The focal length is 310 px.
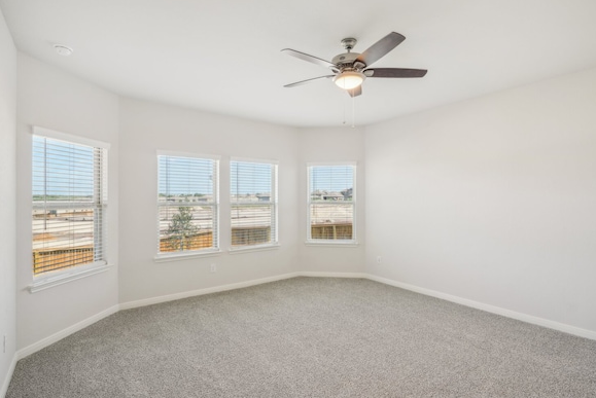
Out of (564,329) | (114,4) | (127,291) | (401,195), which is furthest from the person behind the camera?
(401,195)

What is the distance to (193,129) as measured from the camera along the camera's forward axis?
455 cm

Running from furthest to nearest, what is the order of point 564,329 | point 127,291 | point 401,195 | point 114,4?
point 401,195 → point 127,291 → point 564,329 → point 114,4

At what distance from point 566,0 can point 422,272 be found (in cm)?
358

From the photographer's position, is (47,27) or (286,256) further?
(286,256)

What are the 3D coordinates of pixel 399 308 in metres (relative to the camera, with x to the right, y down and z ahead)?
(1.34, 1.43, 4.02)

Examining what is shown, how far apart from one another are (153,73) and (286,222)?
3.12 m

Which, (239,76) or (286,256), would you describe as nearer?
(239,76)

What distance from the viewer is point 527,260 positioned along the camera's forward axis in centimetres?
354

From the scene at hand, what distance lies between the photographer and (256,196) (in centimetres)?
527

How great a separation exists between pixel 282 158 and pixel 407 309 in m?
3.11

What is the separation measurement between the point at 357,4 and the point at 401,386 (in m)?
2.78

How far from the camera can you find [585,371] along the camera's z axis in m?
2.48

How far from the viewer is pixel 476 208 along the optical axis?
13.3 feet

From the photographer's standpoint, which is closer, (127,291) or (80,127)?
(80,127)

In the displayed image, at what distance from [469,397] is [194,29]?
342 cm

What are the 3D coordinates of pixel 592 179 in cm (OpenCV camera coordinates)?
(298, -20, 308)

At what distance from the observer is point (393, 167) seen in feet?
16.8

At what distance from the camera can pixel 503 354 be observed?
9.14ft

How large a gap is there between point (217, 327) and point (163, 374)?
37.7 inches

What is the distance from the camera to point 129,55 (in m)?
2.87

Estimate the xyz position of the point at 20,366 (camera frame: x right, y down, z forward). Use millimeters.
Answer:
(-2327, 1407, 2632)

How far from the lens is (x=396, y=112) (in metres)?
4.70
